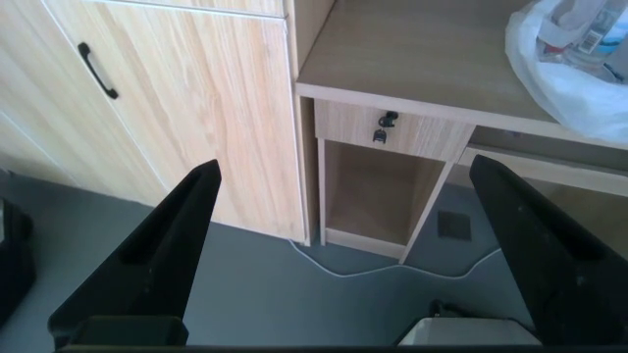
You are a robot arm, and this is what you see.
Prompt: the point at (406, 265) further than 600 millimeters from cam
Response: yes

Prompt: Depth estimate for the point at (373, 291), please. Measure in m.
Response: The camera is 1.06 meters from the point at (373, 291).

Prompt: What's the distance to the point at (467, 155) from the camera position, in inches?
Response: I'd estimate 25 inches.

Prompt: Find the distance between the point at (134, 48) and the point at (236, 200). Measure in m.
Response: Around 0.48 meters.

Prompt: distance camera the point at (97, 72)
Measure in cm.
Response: Around 66 centimeters.

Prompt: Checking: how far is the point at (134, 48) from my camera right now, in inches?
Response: Around 23 inches.

